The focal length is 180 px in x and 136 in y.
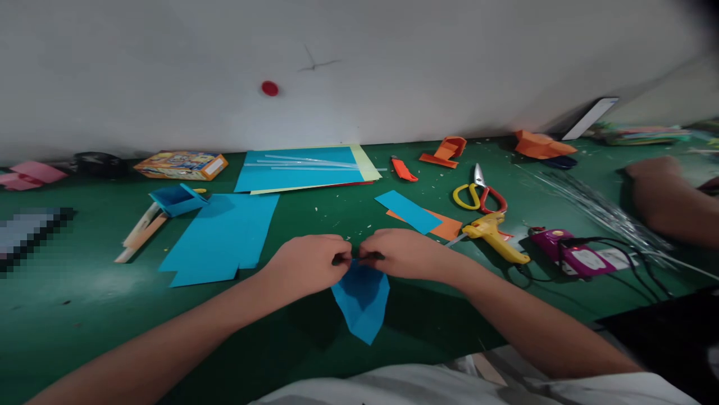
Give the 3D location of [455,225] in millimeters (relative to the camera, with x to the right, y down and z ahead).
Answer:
(207, 55, 363)

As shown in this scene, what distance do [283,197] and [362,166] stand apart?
228 millimetres

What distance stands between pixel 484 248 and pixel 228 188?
1.818ft

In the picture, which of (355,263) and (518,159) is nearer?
(355,263)

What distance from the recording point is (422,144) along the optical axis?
0.601 m

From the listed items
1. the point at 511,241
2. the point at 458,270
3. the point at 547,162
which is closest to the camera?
the point at 458,270

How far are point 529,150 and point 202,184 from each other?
36.15 inches

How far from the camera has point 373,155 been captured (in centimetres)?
52.7

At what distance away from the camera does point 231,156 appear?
496 millimetres

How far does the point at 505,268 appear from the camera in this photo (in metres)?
0.304

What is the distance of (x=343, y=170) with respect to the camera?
1.541 ft

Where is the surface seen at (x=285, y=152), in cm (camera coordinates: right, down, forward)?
(-19.2, -19.7, 51.0)

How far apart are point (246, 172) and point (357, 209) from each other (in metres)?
0.303

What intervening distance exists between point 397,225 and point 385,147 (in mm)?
360

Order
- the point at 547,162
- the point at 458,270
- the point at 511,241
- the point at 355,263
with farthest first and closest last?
the point at 547,162
the point at 511,241
the point at 355,263
the point at 458,270

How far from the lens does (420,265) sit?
0.672 feet

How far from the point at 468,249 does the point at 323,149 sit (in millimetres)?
488

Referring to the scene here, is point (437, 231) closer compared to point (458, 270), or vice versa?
point (458, 270)

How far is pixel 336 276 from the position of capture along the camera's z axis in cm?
20.8

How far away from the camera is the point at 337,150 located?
534 millimetres

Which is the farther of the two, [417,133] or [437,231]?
[417,133]

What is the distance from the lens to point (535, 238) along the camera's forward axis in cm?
33.6

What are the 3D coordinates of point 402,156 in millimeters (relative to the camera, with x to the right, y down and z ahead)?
(148, -191, 537)
